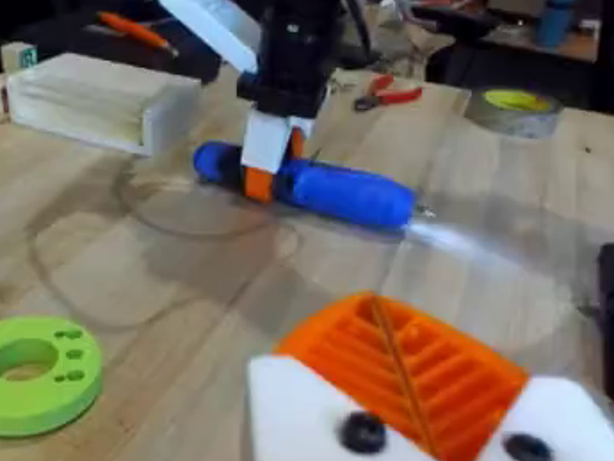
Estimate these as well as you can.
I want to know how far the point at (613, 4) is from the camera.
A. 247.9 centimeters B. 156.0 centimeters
B.
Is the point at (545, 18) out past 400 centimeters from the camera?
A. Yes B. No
B.
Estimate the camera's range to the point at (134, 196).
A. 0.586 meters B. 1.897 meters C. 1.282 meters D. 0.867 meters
A.
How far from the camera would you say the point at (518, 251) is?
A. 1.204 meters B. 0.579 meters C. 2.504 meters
B.
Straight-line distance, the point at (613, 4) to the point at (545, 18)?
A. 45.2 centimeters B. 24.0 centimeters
A.
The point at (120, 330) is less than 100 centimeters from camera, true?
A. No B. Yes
B.
